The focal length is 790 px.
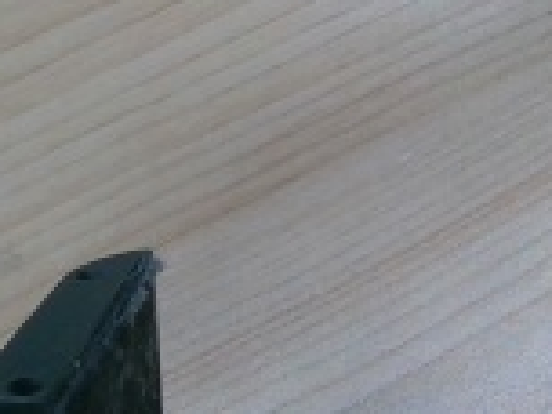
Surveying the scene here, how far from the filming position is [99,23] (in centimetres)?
20.3

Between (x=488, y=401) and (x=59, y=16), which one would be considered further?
(x=59, y=16)

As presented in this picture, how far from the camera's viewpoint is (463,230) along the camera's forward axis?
156mm

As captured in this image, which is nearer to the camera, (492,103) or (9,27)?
(492,103)

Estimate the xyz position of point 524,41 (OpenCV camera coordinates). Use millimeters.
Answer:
(57, -37, 180)

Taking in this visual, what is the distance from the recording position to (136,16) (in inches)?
7.97

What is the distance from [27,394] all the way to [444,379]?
0.287 feet

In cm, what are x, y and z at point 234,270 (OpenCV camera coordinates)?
(-0.8, 1.3, 15.9)

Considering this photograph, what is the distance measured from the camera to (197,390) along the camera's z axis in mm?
146

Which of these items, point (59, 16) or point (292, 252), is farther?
point (59, 16)

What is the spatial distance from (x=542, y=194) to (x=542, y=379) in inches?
1.56

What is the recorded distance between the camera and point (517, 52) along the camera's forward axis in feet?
0.587

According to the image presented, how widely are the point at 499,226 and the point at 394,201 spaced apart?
0.022 m

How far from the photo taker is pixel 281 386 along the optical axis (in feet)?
0.472

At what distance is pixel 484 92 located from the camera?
174mm

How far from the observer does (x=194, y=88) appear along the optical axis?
187mm

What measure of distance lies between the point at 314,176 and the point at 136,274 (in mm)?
77

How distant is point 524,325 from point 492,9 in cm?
8.1

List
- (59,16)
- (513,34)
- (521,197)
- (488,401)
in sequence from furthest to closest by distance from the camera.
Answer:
(59,16), (513,34), (521,197), (488,401)

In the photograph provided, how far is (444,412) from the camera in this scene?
0.449ft

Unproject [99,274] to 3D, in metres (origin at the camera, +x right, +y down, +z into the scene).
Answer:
(-0.021, 0.008, 0.097)

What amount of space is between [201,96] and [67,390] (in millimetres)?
121

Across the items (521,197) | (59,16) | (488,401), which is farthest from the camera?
(59,16)
